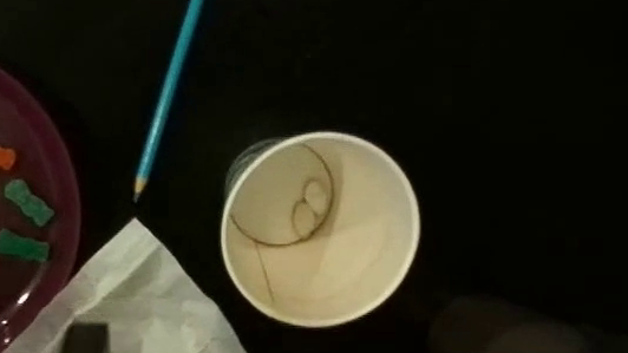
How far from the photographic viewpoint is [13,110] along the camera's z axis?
0.455 meters

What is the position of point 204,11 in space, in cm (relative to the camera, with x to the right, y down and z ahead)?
(-6.0, -8.9, 47.6)

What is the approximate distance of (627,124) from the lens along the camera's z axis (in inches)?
21.14

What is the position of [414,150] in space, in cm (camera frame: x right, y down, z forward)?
(5.6, -1.4, 51.2)

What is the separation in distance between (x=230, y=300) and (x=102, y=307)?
0.251 ft

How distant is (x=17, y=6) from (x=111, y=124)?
7.9cm

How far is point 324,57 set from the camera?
1.619 ft

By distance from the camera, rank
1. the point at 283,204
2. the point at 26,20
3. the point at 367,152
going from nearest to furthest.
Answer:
1. the point at 367,152
2. the point at 26,20
3. the point at 283,204

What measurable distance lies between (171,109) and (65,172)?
6.9cm

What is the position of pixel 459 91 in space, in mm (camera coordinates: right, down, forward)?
(79, -46, 513)

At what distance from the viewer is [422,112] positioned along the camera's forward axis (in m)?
0.510

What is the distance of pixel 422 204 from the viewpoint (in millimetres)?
518

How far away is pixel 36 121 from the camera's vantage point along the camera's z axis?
451 mm

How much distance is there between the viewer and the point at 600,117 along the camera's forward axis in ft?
1.747

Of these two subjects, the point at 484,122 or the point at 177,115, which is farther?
the point at 484,122

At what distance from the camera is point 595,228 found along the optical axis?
1.780ft

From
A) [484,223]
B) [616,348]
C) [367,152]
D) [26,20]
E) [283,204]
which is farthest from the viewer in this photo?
[484,223]

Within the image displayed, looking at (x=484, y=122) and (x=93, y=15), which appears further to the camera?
(x=484, y=122)

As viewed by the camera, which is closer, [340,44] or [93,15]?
[93,15]

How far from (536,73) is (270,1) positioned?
15.6cm

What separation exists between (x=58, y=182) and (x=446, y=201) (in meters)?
0.223

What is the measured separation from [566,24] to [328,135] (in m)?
0.196

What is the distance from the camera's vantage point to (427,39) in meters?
0.505
